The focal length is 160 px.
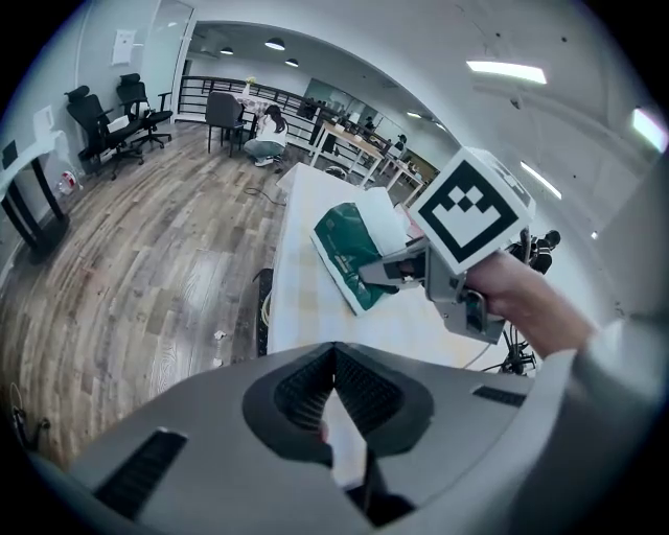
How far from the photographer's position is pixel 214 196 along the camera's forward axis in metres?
1.193

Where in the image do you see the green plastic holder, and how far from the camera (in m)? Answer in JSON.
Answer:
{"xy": [347, 255], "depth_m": 0.227}

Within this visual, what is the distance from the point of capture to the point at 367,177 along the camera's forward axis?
248.0 cm

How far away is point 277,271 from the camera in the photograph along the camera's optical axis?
23.6 centimetres

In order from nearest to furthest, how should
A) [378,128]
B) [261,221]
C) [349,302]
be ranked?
[349,302], [261,221], [378,128]

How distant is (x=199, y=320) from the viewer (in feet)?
2.231

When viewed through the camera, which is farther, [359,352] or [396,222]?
[396,222]

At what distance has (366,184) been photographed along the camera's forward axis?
3.354 meters

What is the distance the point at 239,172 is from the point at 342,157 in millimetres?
3022

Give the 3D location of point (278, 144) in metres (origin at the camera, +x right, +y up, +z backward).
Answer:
(-0.668, 1.474, -1.582)

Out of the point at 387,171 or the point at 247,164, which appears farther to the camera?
the point at 387,171

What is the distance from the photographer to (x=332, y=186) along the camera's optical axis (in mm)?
513

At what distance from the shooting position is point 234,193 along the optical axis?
132.9cm

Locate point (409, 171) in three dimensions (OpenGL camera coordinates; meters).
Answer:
(1.684, 2.108, -3.029)

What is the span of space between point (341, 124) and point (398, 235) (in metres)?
3.109

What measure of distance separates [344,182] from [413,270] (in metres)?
0.564

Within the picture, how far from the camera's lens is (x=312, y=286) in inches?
9.54

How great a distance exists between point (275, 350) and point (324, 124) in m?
2.893
